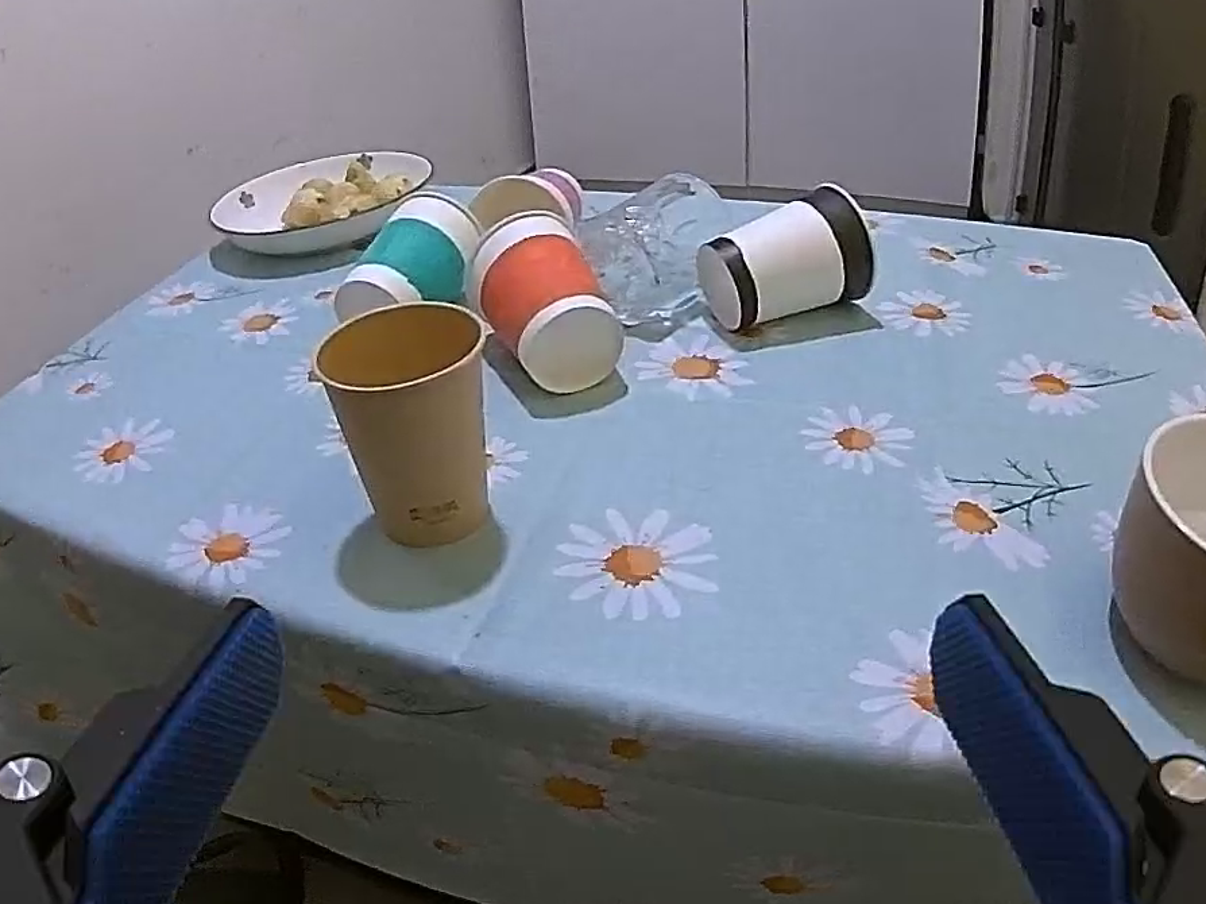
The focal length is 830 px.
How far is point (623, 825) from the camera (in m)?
0.308
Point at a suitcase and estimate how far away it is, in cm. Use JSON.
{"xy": [1139, 57], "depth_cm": 96.3}
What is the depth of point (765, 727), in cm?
25.9
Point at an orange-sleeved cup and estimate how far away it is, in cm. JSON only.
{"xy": [532, 282], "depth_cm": 43.4}
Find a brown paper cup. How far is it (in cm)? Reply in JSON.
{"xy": [412, 445], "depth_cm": 31.4}
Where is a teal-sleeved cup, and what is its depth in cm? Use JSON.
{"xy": [420, 251], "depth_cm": 49.0}
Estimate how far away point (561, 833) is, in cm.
33.0
